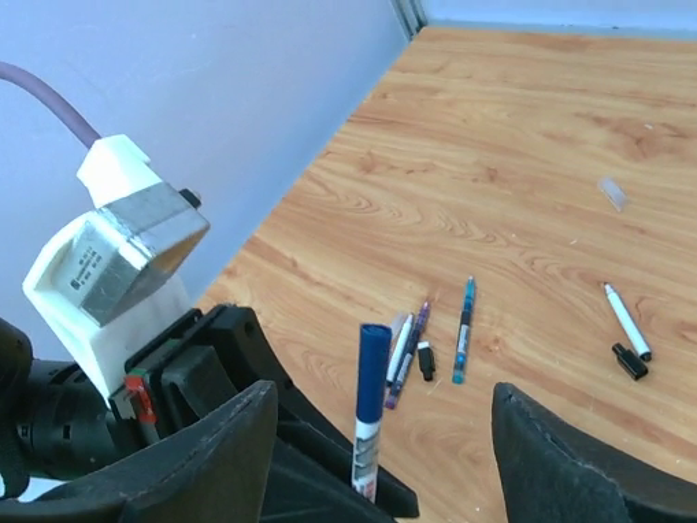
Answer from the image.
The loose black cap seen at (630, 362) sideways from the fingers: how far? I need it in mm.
Right: 208 mm.
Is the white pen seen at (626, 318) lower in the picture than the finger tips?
No.
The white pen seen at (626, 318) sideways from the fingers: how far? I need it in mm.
Right: 215 mm.
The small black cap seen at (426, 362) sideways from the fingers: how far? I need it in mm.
Right: 44 mm.
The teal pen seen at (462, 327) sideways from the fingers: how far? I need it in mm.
Right: 80 mm.
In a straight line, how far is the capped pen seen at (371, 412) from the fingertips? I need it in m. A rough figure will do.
Approx. 0.05 m.
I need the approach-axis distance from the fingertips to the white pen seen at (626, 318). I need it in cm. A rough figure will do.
Approx. 22 cm.
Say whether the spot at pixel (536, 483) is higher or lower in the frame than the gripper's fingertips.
Lower.
